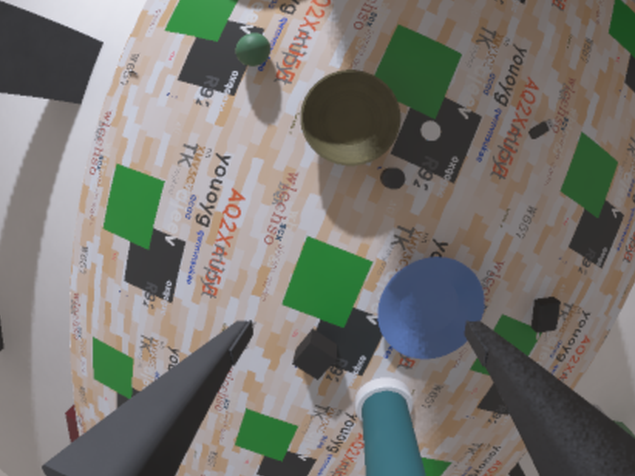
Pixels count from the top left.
The camera depth at the USB stick near x=541, y=129 is 369 millimeters.
The cylinder near x=393, y=178 sits 377 millimeters from the camera.
The cube near x=315, y=354 has a depth from the camera of 416 millimeters.
The distance separating the plug near x=546, y=316 and the coin near x=430, y=130 is roughly 311 millimeters.
The bowl near x=349, y=118 is at a depth of 393 millimeters.
Taking depth into account, point x=379, y=84 and the cylinder near x=393, y=178 are 111 millimeters apart.
Between point x=167, y=291 and the coin near x=430, y=130, the more distant from the lens is point x=167, y=291.
